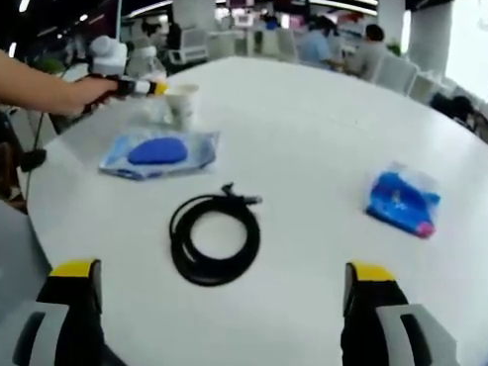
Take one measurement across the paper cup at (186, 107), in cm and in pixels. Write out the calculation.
True span ~ 5.7 cm
Edge pixels: (169, 107), (197, 107)
Apparent span = 197 - 169 = 28 px
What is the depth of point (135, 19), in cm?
423.3
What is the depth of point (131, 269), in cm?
20.3
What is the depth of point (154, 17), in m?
4.36
